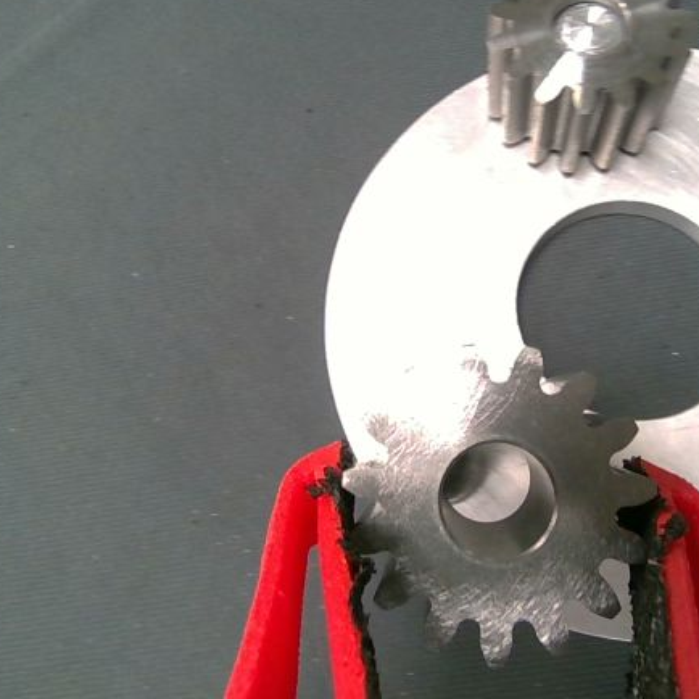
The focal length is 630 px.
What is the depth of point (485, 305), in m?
0.141
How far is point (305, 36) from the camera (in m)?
0.167
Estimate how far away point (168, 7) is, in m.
0.173
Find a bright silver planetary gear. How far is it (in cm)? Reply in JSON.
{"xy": [587, 42], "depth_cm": 12.8}
